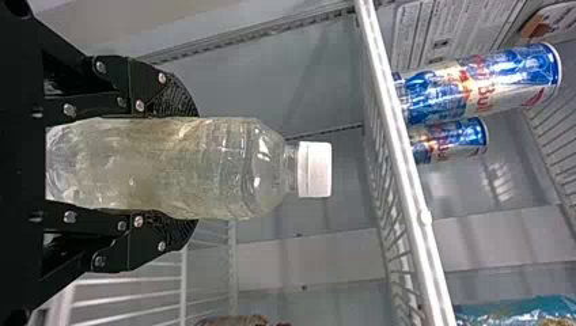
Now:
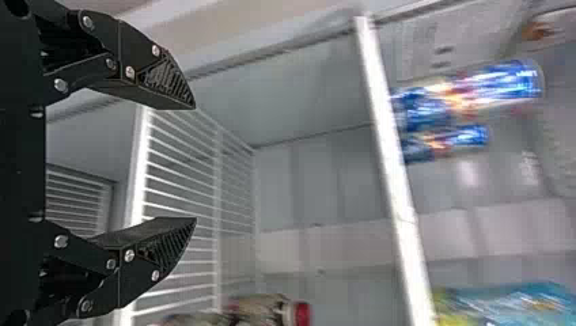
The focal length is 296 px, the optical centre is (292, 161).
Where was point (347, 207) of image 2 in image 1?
[332, 215]
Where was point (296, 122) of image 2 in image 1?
[279, 122]
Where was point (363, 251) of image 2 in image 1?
[350, 264]
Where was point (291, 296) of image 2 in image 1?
[270, 318]
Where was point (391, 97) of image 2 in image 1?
[397, 82]
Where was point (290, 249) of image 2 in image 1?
[269, 262]
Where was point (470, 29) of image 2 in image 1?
[472, 19]
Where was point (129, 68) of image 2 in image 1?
moved
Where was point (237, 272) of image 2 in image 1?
[209, 289]
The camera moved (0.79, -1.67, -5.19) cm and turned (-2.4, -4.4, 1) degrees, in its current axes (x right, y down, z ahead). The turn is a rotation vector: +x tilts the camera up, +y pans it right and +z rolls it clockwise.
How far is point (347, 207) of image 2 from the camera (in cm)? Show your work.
Same point in image 1: (332, 215)
Lens distortion: small
With the camera's turn undone = (332, 215) rotated by (2.4, 4.4, -1) degrees = (356, 202)
Disparity in x = 356 - 347 = 9 px, too small to triangulate
Estimated depth ≈ 61.1 cm
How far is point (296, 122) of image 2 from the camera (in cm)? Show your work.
Same point in image 1: (279, 122)
Lens distortion: small
With the camera's turn undone = (279, 122) rotated by (2.4, 4.4, -1) degrees = (301, 109)
Disparity in y = 109 - 122 = -13 px
Pixels from centre = 109 - 161 = -52 px
Depth = (focal length * move down - pixels from centre * move ahead) / disparity = (296 * (-1.67) - (-52) * (-5.19)) / (-13) = (-494.32 - 269.88) / (-13) = -764.2 / (-13) = 58.8 cm
